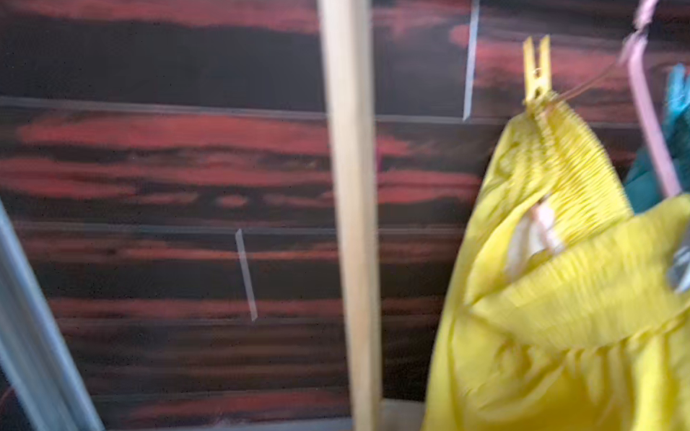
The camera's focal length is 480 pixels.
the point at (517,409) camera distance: 298 millimeters
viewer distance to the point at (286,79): 458 millimeters
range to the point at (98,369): 624 millimeters
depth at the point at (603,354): 210 millimeters
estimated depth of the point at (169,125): 485 millimeters
